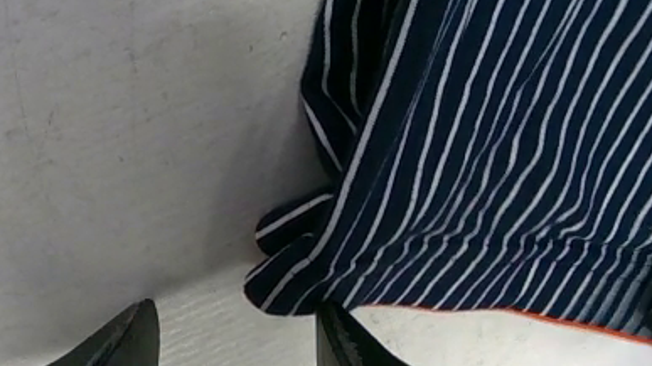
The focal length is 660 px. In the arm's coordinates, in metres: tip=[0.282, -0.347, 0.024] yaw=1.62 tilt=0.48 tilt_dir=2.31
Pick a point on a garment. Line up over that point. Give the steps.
Garment: at (553, 85)
Going straight down, the gripper lands at: (229, 287)
Offset right in the image ≈ 0.077 m
Offset up in the image ≈ 0.042 m
Image right, in the arm's axes = (cos(yaw), sin(yaw)) = (cos(1.62), sin(1.62)) = (-0.049, 0.999)
Image up, in the arm's axes = (-sin(yaw), cos(yaw)) = (-0.999, -0.049)
Move = offset right · image right + offset up · image up = 0.077 · (-0.049, 0.999) + 0.042 · (-0.999, -0.049) = (-0.046, 0.075) m
New position = tip + move = (0.282, -0.347) + (-0.046, 0.075) = (0.236, -0.272) m
Length of the move = √((-0.046)² + 0.075²) = 0.088 m
Lined up before the move (within 0.02 m)? 0.088 ≥ 0.02, so no
